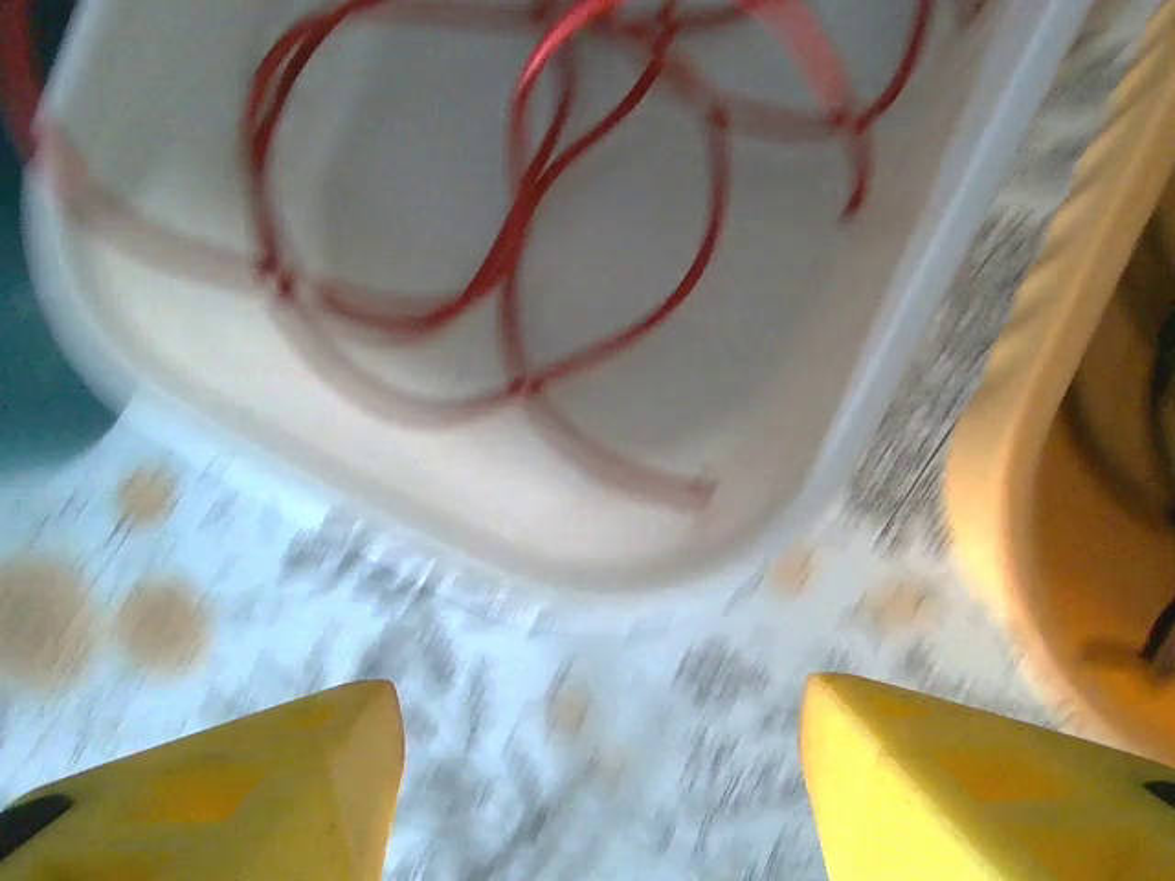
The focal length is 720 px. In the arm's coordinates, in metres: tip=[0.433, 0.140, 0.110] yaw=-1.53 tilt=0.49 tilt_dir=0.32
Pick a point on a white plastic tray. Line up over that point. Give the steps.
White plastic tray: at (760, 390)
Spot straight below the gripper: (649, 587)
Gap right in the image ≈ 0.029 m
Gap up in the image ≈ 0.050 m
Image right, in the arm's axes = (cos(yaw), sin(yaw)) = (cos(-1.53), sin(-1.53)) = (0.041, -0.999)
Image up, in the arm's axes = (-sin(yaw), cos(yaw)) = (0.999, 0.041)
Move = gap right × image right + gap up × image up = 0.029 × (0.041, -0.999) + 0.050 × (0.999, 0.041) = (0.051, -0.027) m
New position = tip + move = (0.433, 0.140) + (0.051, -0.027) = (0.484, 0.113) m
Length of the move = √(0.051² + (-0.027)²) = 0.058 m
Lined up before the move (within 0.02 m)? 0.058 ≥ 0.02, so no
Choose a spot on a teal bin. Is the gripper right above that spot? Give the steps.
Teal bin: at (50, 417)
Spot straight below the gripper: (649, 587)
Gap right in the image ≈ -0.142 m
Gap up in the image ≈ 0.046 m
Image right, in the arm's axes = (cos(yaw), sin(yaw)) = (cos(-1.53), sin(-1.53)) = (0.041, -0.999)
Image up, in the arm's axes = (-sin(yaw), cos(yaw)) = (0.999, 0.041)
Move = gap right × image right + gap up × image up = -0.142 × (0.041, -0.999) + 0.046 × (0.999, 0.041) = (0.040, 0.144) m
New position = tip + move = (0.433, 0.140) + (0.040, 0.144) = (0.473, 0.284) m
Length of the move = √(0.040² + 0.144²) = 0.149 m
Lined up (within 0.02 m)? 0.149 ≥ 0.02, so no
